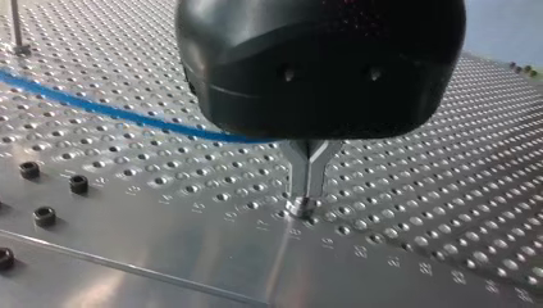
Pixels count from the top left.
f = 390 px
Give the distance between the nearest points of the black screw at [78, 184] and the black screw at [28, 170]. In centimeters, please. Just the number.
2.1
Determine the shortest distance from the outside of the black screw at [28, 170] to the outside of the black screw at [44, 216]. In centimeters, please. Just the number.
3.0
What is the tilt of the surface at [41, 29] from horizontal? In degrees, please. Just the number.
0
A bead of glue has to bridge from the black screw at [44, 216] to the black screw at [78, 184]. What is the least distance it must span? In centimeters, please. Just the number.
1.9
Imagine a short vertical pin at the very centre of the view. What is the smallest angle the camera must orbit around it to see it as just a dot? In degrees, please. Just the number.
59
